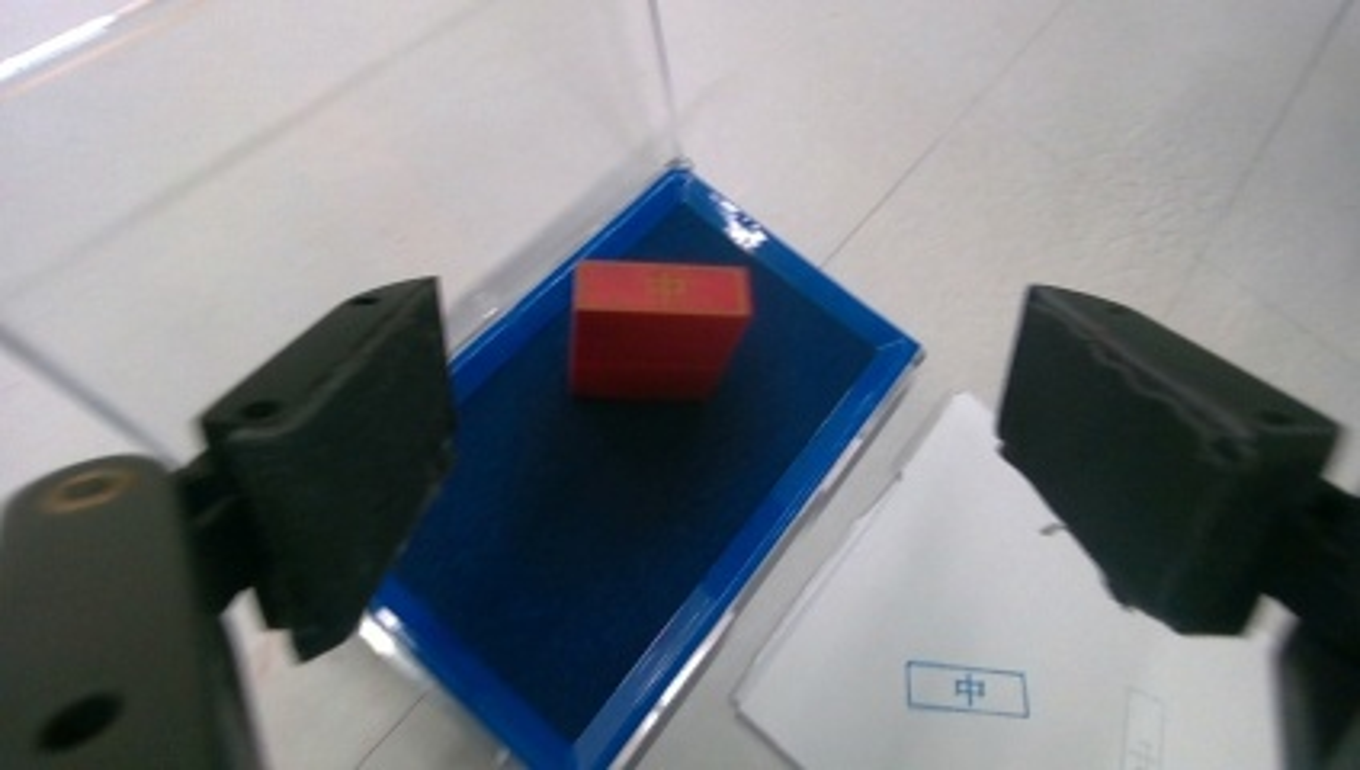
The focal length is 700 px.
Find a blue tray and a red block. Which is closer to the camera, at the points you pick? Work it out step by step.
Blue tray: pixel (809, 482), depth ≈ 16.1 cm
Red block: pixel (655, 332), depth ≈ 13.4 cm
Comparison: 13.4 < 16.1
Closer: red block
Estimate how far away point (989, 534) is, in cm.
17.8
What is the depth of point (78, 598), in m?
0.053
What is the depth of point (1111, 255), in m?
0.226
